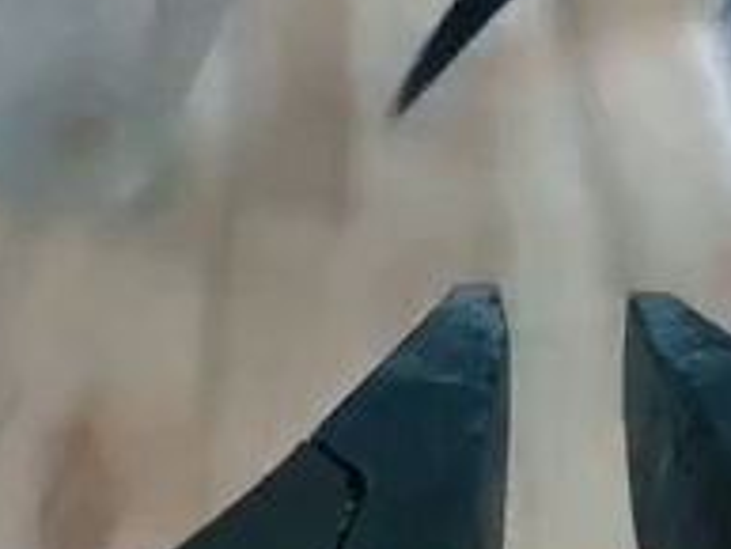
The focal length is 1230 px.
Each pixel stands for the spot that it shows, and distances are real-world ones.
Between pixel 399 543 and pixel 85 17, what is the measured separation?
0.246m

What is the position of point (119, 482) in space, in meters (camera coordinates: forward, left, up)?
(0.288, 0.055, -0.046)

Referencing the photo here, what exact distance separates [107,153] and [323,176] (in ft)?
0.231

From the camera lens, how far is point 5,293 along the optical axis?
304 mm

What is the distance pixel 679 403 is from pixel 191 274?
0.256 metres

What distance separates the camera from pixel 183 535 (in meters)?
0.287

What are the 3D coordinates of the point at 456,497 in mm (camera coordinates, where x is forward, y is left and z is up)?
(70, -5, -12)

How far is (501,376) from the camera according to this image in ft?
0.297

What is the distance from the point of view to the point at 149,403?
0.303 metres

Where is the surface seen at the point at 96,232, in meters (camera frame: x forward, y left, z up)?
(0.327, 0.069, 0.012)

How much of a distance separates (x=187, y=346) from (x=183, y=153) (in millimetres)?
66

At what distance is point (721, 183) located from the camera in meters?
0.466

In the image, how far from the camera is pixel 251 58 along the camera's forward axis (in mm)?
393

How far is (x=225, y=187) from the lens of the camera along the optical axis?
0.355m

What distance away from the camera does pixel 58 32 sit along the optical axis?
0.296 metres

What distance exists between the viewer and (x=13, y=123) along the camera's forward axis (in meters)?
0.320
